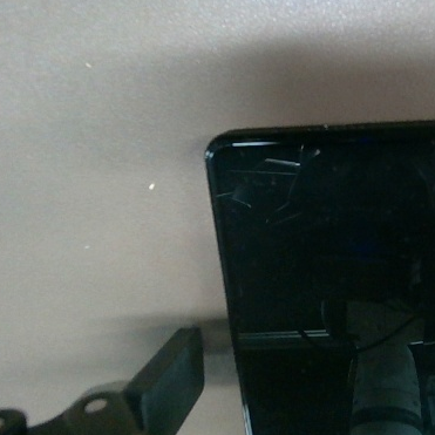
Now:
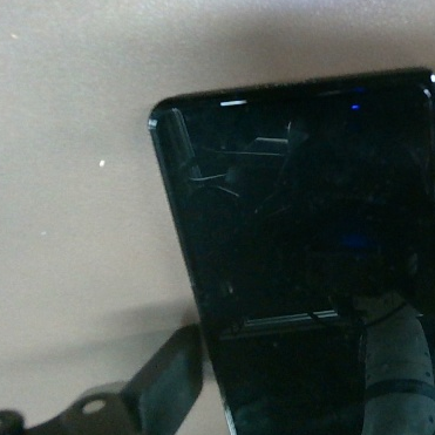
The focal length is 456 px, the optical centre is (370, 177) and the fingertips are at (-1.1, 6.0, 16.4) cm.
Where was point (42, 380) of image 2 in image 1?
[44, 381]
